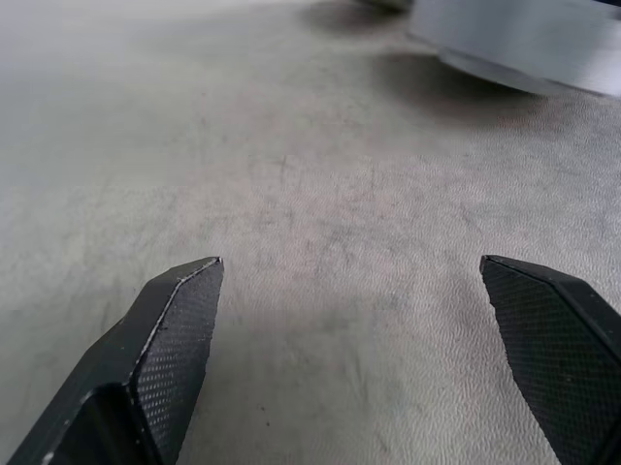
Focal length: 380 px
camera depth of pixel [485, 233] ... 12.9 centimetres
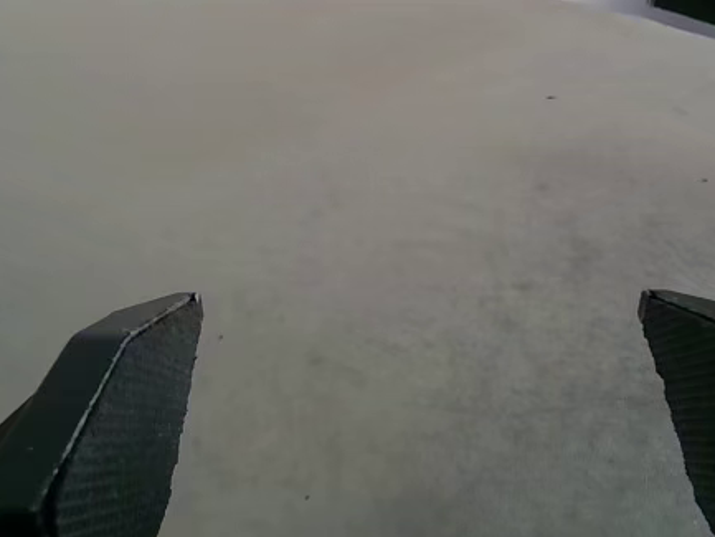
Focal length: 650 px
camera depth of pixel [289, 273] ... 22.5 centimetres
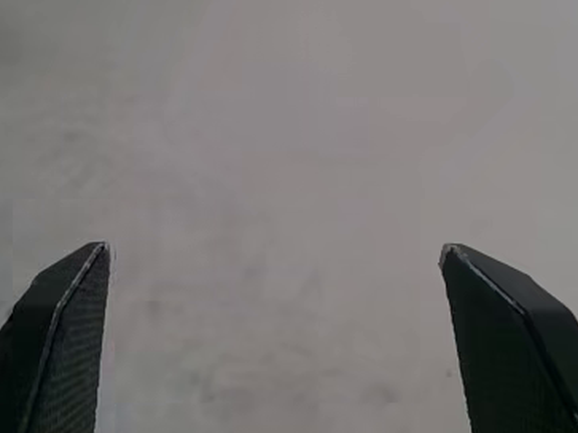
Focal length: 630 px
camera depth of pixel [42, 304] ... 8.0 centimetres
